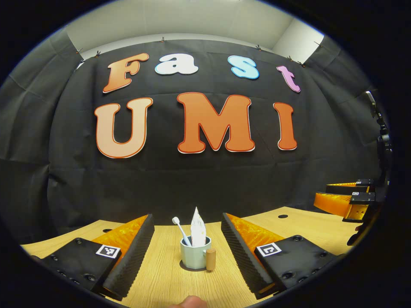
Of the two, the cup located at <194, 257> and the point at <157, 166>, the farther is the point at <157, 166>.
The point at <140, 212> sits 521 millimetres from the camera.
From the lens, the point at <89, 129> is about 481 millimetres away.
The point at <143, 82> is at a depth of 559 millimetres.
